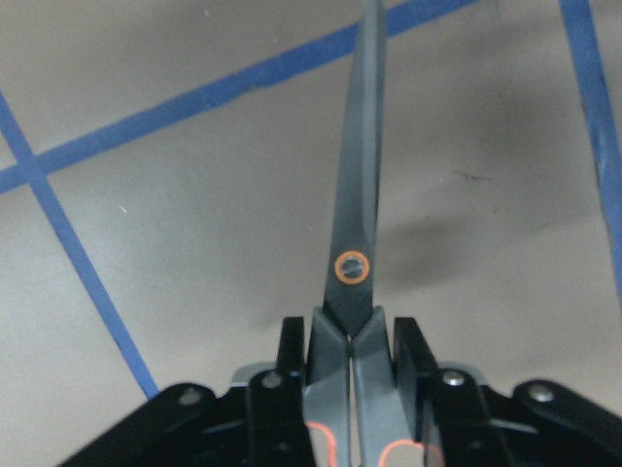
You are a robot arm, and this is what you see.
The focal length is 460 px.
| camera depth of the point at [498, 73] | 7.0 in |
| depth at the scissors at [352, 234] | 5.6 in |
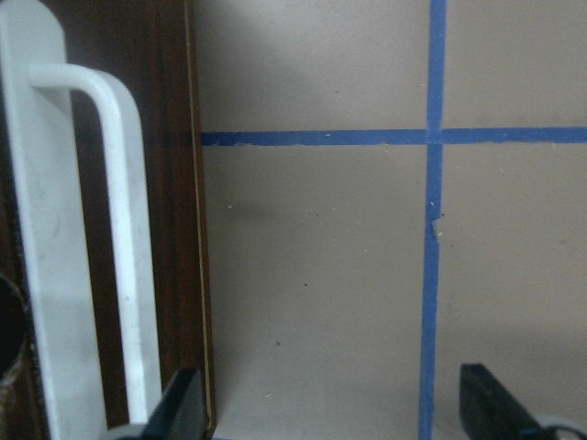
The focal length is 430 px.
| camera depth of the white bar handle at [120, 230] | 5.4 in |
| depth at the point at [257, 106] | 11.4 in |
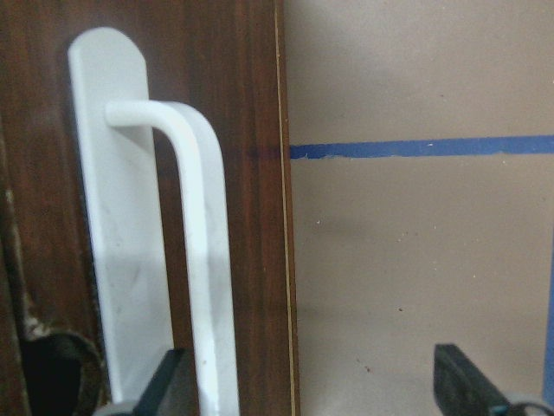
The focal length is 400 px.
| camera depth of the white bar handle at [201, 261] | 4.4 in |
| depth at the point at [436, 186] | 9.5 in |
